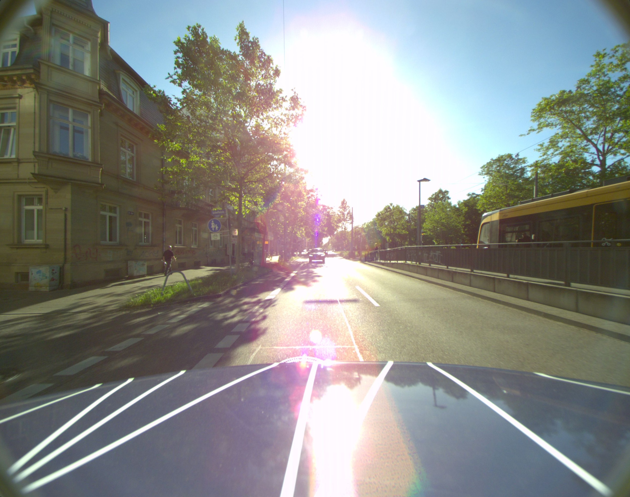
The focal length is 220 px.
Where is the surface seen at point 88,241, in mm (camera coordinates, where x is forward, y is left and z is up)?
(9497, 9758, 416)

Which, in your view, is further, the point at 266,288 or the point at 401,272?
the point at 401,272

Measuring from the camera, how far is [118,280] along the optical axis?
10.7 m

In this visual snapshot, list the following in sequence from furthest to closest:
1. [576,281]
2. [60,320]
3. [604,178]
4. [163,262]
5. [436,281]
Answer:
[604,178] > [163,262] > [436,281] > [60,320] > [576,281]

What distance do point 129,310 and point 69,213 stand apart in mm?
6008

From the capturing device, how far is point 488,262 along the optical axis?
671cm

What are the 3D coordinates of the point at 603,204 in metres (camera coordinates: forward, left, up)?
(6.91, -8.98, 1.44)

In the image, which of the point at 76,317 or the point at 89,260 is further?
the point at 89,260

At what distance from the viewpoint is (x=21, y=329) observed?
5111 millimetres

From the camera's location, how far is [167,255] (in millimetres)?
12582

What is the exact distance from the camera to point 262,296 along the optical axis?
7.97 m

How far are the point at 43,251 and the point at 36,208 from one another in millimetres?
1937

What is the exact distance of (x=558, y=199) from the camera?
8366 mm

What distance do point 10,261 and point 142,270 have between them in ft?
13.8

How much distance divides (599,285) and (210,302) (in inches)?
364

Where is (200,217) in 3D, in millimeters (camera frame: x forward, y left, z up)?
(16912, 8850, 2575)

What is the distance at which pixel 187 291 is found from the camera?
24.1 ft

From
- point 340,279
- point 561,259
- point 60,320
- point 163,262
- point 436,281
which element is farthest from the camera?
point 163,262

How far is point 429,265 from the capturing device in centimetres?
1027

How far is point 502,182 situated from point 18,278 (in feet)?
155

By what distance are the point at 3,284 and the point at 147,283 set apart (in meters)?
4.64

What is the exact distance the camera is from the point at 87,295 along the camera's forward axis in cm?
832
